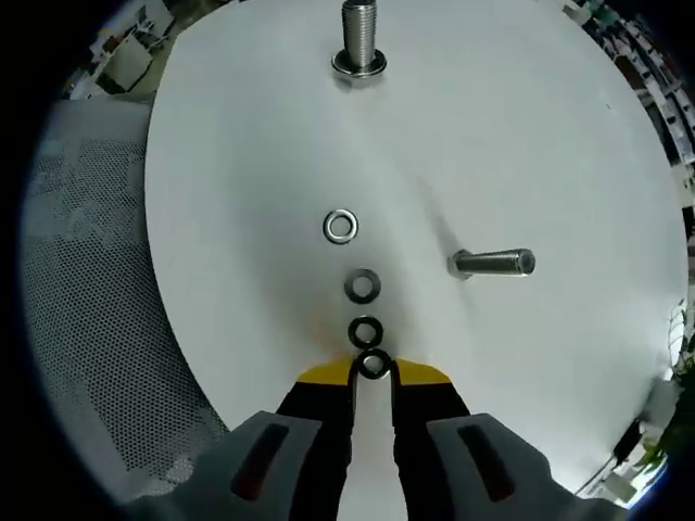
how far away is the spot at pixel (449, 192) from the camera in this shot
[A] 12.5 cm [B] 6.2 cm

A

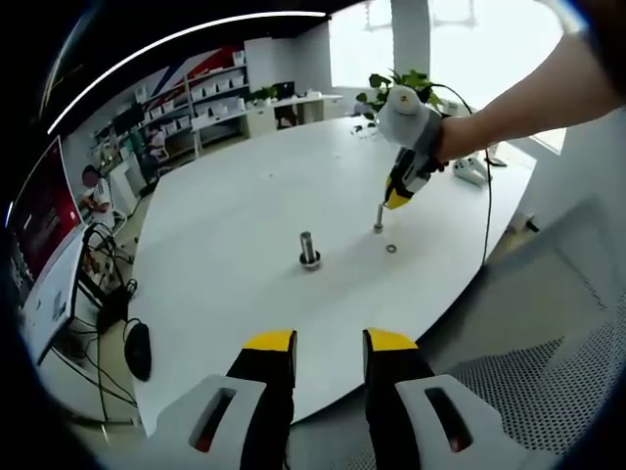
how far away is the spot at pixel (273, 220) from the camera in this shot
[A] 25.7 cm [B] 45.4 cm [C] 14.5 cm

B

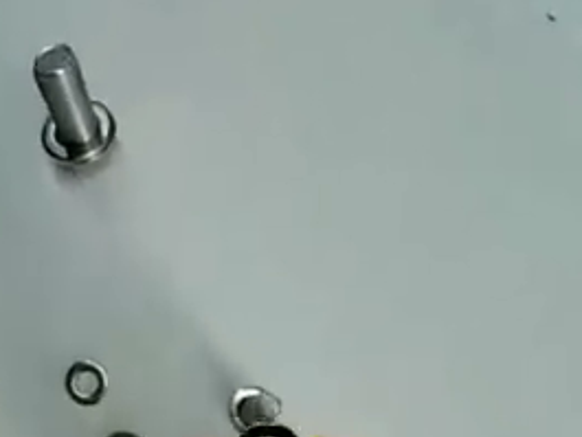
how far away is the spot at pixel (99, 73) from the camera in this shot
[A] 11.8 cm [B] 5.8 cm [C] 24.1 cm

C

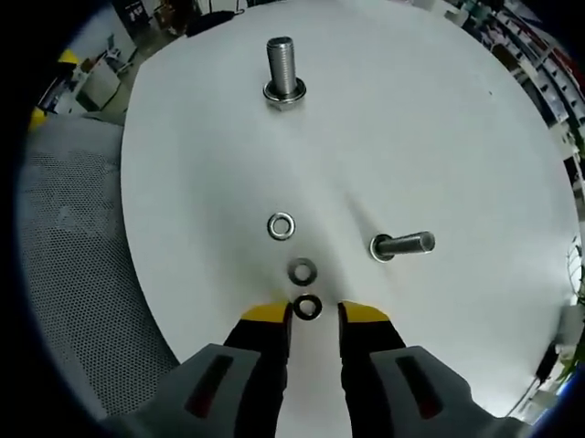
how far away is the spot at pixel (166, 245) from the camera in this shot
[A] 13.1 cm [B] 25.6 cm

A

